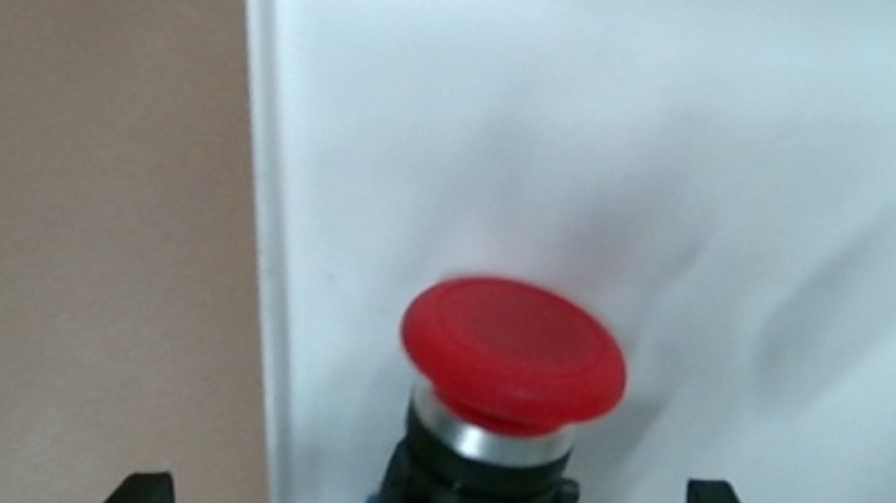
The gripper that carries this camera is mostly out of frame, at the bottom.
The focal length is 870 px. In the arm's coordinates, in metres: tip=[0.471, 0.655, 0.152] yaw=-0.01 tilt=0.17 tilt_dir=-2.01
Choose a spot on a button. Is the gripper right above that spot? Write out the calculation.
Button: at (486, 497)
Going straight down, the gripper lands at: (438, 501)
Offset right in the picture ~ 0.010 m
Offset up in the picture ~ 0.009 m
Picture right, in the arm's axes = (cos(yaw), sin(yaw)) = (cos(-0.01), sin(-0.01)) = (1.000, -0.010)
Picture up, in the arm's axes = (-sin(yaw), cos(yaw)) = (0.010, 1.000)
Move = offset right * picture right + offset up * picture up = 0.010 * (1.000, -0.010) + 0.009 * (0.010, 1.000) = (0.010, 0.009) m
Goal = tip + move = (0.471, 0.655) + (0.010, 0.009) = (0.481, 0.664) m
Distance to move = sqrt(0.010**2 + 0.009**2) = 0.013 m
Lined up (within 0.02 m)? 0.013 < 0.02, so yes
